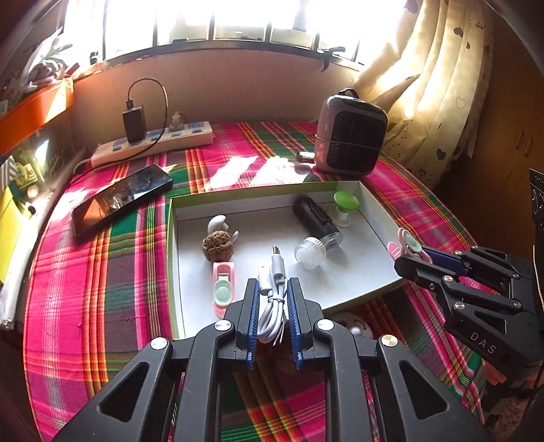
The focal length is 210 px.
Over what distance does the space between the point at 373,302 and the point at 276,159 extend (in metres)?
0.271

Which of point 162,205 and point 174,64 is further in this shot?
point 174,64

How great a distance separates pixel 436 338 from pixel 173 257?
11.34 inches

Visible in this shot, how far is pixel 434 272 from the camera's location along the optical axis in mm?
116

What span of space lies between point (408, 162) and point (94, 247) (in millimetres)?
901

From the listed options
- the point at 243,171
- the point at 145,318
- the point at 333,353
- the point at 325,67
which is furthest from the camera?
the point at 325,67

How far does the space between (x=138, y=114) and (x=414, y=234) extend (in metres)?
0.508

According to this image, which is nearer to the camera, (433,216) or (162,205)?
(162,205)

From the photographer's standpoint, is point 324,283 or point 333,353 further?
point 324,283

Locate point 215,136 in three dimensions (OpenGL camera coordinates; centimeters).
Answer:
(-11.9, 19.8, -39.7)

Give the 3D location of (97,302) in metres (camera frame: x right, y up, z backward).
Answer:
(-0.171, -0.070, -0.143)

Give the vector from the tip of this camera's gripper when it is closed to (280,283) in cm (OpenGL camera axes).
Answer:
(0.5, 0.4, 0.9)

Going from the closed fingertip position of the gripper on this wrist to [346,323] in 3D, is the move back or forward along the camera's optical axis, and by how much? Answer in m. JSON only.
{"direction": "forward", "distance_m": 0.019}

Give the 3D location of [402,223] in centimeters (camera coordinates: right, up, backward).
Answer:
(20.1, 1.2, -27.9)

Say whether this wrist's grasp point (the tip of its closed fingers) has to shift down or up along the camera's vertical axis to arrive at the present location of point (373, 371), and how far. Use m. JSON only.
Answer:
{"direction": "down", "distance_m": 0.020}

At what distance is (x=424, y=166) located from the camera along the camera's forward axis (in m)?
0.715

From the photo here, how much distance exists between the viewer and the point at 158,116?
41.0 cm

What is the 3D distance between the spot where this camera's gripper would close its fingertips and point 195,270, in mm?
91

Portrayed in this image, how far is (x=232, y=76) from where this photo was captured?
1.327 feet

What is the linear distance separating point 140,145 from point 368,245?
406 millimetres

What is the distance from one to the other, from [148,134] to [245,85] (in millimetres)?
267

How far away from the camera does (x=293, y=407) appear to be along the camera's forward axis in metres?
0.117

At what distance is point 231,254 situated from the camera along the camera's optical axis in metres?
0.192

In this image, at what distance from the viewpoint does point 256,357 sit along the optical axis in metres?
0.143

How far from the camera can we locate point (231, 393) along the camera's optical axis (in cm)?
12.0

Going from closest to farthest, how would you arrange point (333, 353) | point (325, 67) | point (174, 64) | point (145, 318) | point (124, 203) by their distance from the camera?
point (333, 353) < point (145, 318) < point (124, 203) < point (174, 64) < point (325, 67)

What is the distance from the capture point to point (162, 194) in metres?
0.254
